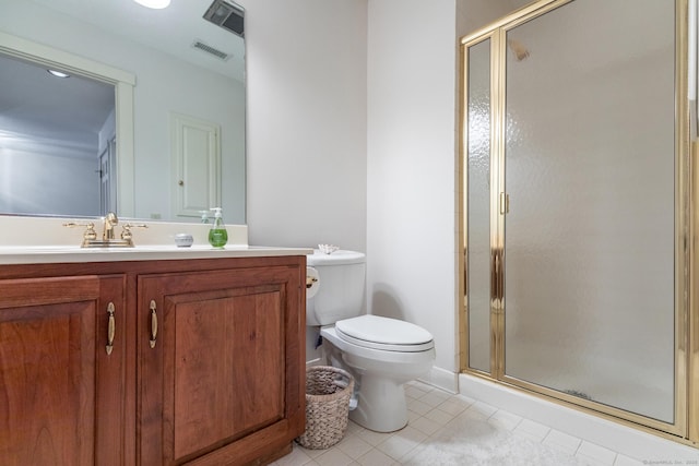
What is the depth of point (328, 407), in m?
1.273
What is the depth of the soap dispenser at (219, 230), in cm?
134.7
